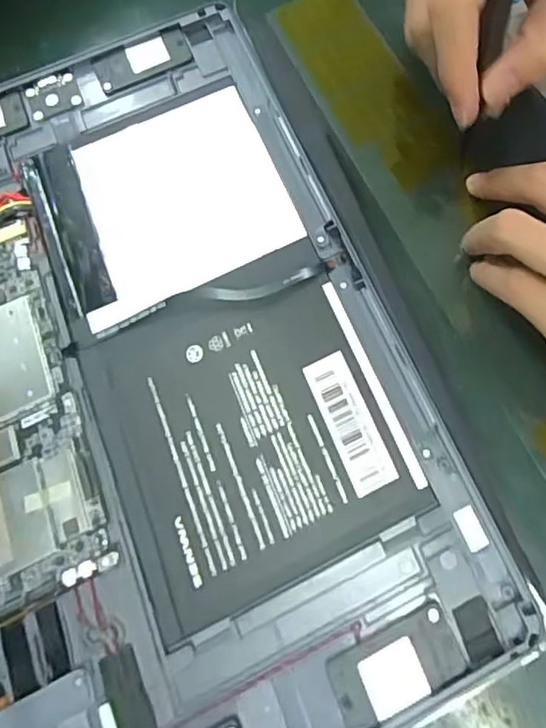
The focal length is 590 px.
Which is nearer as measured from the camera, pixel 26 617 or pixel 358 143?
pixel 26 617

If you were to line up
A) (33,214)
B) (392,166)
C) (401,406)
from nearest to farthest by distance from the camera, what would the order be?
(401,406) < (33,214) < (392,166)

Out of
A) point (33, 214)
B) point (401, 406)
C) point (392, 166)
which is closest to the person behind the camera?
point (401, 406)

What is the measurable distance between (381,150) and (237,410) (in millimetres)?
146

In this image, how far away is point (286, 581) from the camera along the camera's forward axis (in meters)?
0.205

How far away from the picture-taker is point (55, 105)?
23.3 cm

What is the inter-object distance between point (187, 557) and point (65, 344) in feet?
0.266

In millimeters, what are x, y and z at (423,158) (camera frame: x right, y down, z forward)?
(76, -104, 273)

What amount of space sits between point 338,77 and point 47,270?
0.163m

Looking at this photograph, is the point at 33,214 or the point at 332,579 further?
the point at 33,214

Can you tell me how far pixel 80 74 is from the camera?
0.233 m

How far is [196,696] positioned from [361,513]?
0.218ft

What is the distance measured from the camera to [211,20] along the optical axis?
22.6 centimetres

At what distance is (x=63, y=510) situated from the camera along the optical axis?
0.708ft

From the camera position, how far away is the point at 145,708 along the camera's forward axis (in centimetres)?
20.8

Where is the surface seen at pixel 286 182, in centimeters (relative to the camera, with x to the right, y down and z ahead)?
(0.6, -7.2, 21.8)

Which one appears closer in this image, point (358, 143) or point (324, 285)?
point (324, 285)

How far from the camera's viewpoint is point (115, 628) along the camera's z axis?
0.695 ft

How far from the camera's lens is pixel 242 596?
0.677ft

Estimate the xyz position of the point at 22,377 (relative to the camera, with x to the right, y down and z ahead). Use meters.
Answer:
(-0.085, -0.001, 0.223)

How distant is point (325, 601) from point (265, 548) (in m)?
0.023

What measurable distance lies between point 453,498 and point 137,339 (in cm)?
11.7

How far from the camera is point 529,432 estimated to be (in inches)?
9.82
